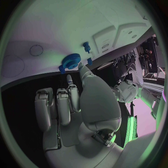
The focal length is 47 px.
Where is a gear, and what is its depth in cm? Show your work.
Pixel: (71, 62)
Endpoints: (62, 66), (80, 57)
Span in pixels = √((80 − 62)² + (66 − 57)²) = 20 px
Actual span ≈ 5.6 cm
Distance = focal length × actual span ÷ span in pixels = 47 × 5.6 ÷ 20 = 13.2 cm
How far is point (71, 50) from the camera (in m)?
0.101
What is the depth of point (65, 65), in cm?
13.2
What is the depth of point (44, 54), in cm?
6.5
